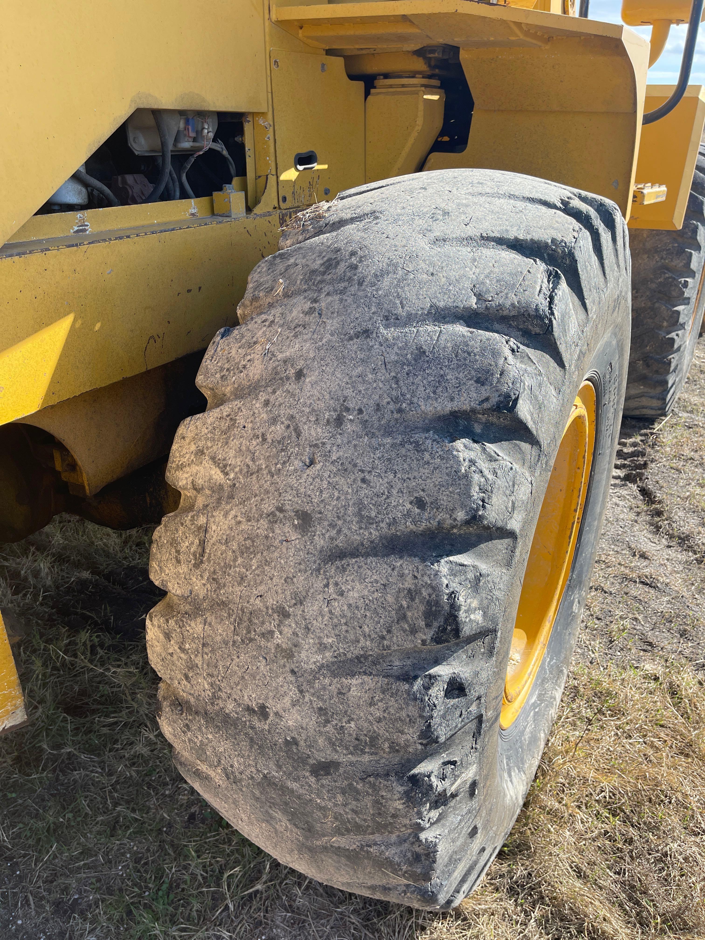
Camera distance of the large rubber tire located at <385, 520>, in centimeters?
223.7 centimeters
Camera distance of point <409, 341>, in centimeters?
230.3 centimeters
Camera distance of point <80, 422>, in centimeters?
275.1 centimeters
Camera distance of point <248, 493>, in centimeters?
232.7 centimeters
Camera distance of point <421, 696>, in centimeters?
223.1 centimeters
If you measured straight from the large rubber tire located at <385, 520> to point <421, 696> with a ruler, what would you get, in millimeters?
346 millimeters
